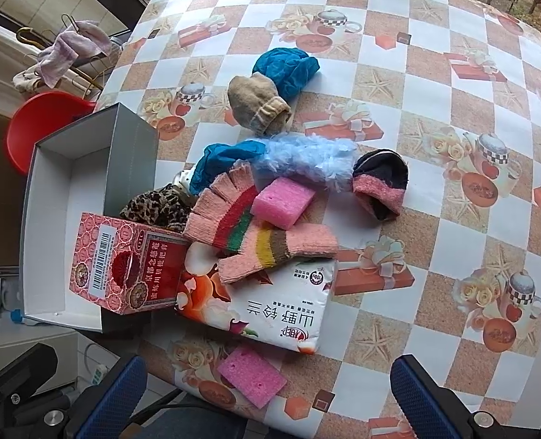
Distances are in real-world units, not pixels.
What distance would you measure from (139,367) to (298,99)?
0.35 metres

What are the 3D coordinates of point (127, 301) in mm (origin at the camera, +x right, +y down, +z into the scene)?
(-118, 64, 215)

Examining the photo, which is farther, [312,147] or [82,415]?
[312,147]

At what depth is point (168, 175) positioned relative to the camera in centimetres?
39.1

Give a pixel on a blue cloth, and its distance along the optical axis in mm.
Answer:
[226, 160], 281 mm

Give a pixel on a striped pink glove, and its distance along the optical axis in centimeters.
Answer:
(249,231), 28.7 centimeters

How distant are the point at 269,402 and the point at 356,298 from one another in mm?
161

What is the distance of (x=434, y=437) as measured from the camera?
60mm

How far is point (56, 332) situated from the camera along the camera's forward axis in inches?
38.41

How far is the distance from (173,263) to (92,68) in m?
1.29

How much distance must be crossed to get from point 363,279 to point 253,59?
339 millimetres

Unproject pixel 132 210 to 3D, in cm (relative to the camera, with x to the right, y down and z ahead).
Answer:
(-14.7, -1.4, 29.3)

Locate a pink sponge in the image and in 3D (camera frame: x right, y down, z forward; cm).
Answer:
[283,203], at (1.2, -1.6, 28.3)

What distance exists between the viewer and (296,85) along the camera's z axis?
33.3 centimetres

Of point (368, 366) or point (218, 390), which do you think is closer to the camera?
point (368, 366)

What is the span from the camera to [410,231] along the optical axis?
30.2 cm

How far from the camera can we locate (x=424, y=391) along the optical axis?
73 millimetres

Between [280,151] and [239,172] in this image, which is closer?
[239,172]

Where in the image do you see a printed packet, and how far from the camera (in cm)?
(264,303), 26.3 cm

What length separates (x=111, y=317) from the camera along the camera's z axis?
0.28m

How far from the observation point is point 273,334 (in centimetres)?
25.7
